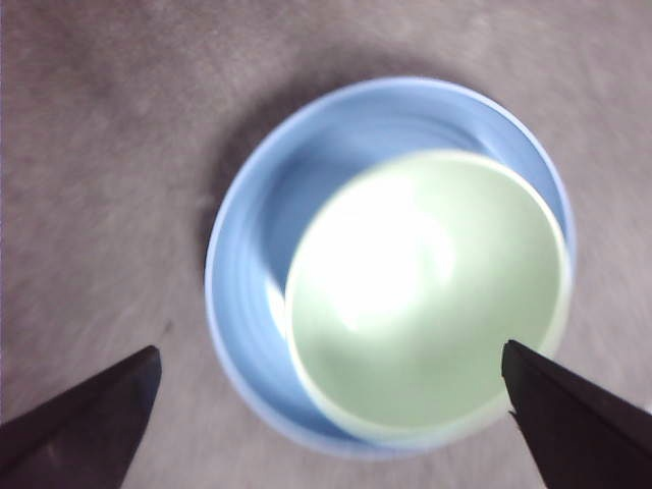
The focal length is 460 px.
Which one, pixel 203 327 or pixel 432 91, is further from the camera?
pixel 203 327

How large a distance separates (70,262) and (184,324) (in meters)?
0.062

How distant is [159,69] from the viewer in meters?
0.215

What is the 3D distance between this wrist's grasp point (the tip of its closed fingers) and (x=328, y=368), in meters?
0.101

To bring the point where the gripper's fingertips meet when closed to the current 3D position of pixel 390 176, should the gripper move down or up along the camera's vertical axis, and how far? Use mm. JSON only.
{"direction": "up", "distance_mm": 60}

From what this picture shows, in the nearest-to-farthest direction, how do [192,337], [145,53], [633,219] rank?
1. [145,53]
2. [192,337]
3. [633,219]

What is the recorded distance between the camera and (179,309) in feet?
0.785

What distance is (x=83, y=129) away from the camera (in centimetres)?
21.3

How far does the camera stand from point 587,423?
0.086 meters

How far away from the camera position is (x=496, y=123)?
0.239 meters

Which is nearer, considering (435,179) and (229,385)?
(435,179)

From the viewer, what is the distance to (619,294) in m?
0.306

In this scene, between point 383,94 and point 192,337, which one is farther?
point 192,337

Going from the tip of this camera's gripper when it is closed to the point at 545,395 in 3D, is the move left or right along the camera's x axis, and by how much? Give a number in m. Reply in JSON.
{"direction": "right", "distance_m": 0.044}

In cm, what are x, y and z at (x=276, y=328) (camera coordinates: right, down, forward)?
(-3.0, 4.5, 24.6)

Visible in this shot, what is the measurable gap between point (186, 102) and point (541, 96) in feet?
0.635

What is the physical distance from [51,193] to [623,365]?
36.2 centimetres

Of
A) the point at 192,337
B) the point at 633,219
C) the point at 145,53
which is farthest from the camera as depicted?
the point at 633,219

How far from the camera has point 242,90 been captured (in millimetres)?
226

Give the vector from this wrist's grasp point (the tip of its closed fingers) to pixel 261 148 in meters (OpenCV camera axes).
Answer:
(-0.033, -0.073, 0.084)

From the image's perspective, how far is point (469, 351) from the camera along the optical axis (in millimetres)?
250

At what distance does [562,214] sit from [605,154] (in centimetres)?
6.2

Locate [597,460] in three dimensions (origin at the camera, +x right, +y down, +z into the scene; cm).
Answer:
(4.8, 3.9, 8.4)

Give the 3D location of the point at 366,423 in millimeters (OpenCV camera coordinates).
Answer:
(15, 82, 214)

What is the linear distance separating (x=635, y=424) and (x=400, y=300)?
18.3cm

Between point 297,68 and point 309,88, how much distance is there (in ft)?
0.034

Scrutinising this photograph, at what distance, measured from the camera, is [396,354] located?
0.253 metres
